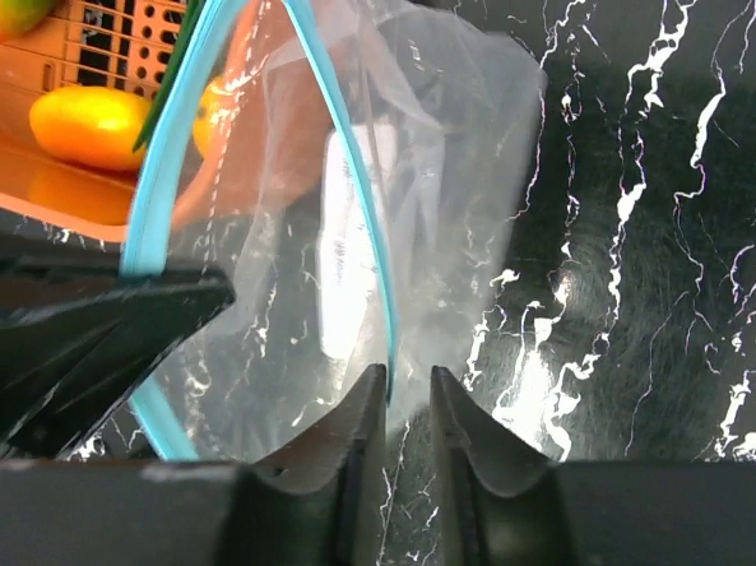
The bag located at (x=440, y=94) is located 290 millimetres from the end effector's fingertips.
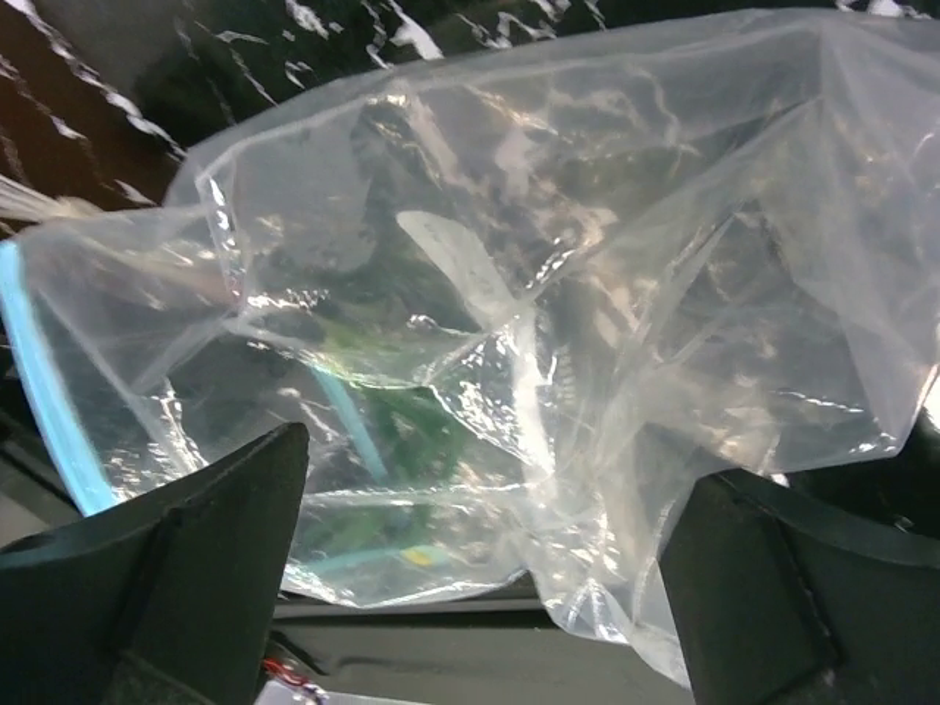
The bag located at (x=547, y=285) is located 65 millimetres from the end effector's fingertips.
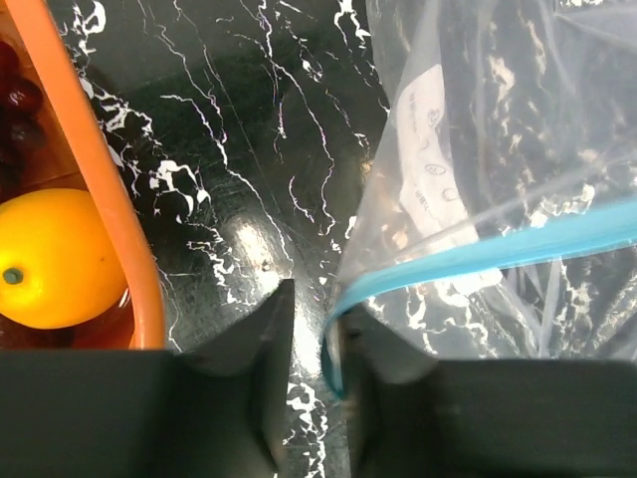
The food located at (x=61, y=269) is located 107 millimetres from the end effector's fingertips.
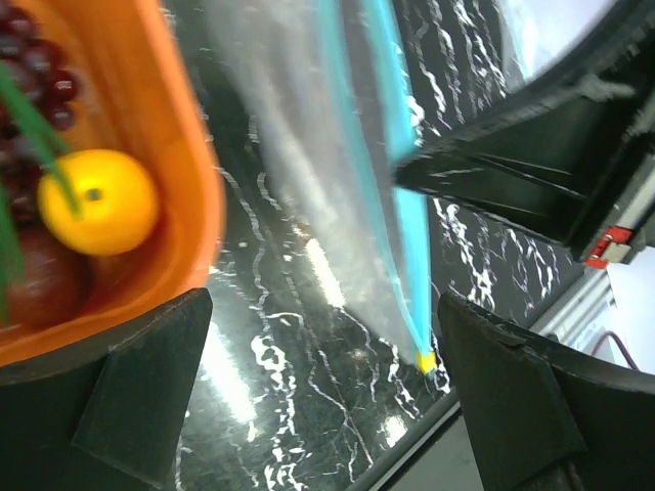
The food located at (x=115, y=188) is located 150 millimetres from the end effector's fingertips.
